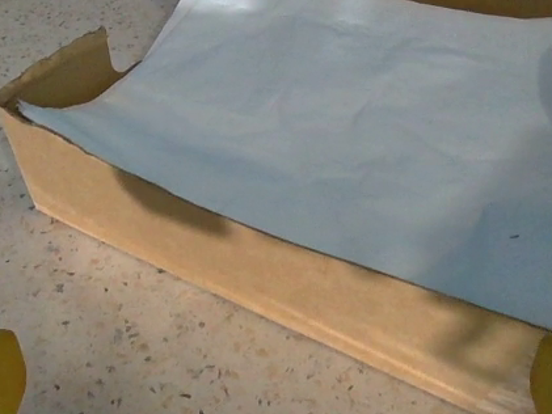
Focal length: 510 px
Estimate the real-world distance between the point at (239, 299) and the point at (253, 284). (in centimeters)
1.7cm

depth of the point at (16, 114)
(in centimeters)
16.6cm

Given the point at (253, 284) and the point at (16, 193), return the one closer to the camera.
the point at (253, 284)

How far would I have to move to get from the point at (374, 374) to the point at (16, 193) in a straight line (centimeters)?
16.3cm

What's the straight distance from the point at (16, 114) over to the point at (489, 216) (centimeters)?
16.4cm

